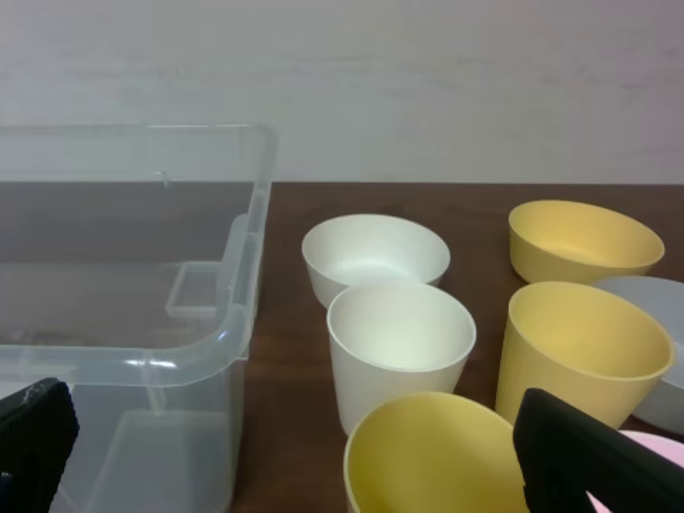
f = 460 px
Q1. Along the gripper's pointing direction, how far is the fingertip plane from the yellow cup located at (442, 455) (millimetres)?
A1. 73

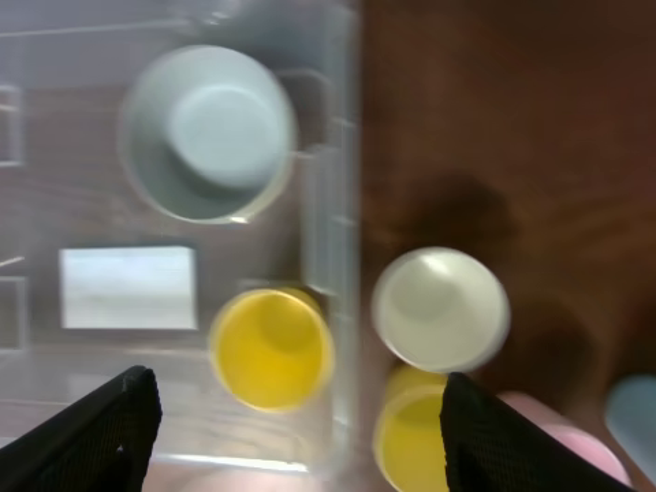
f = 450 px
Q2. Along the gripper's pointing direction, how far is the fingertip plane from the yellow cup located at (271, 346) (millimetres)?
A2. 222

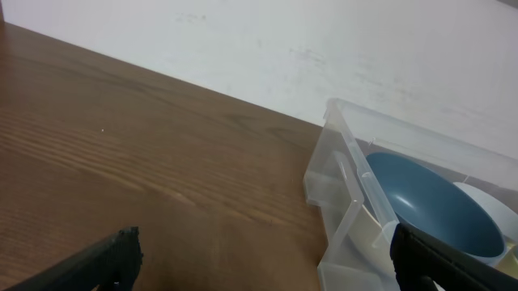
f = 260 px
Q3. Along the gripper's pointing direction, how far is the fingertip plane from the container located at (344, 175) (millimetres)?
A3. 163

